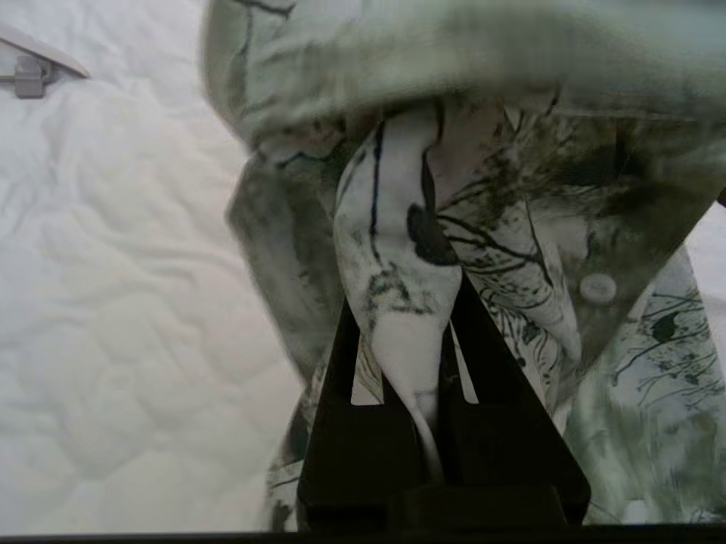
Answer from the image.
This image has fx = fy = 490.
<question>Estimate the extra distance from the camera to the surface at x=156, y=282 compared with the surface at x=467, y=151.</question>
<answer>about 33.5 centimetres</answer>
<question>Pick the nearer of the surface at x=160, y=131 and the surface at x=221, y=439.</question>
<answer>the surface at x=221, y=439</answer>
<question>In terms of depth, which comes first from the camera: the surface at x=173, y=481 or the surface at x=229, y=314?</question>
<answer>the surface at x=173, y=481</answer>
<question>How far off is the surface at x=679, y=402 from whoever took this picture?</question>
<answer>about 28.5 centimetres</answer>
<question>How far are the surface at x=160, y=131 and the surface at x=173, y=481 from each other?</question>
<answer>about 37.7 centimetres</answer>
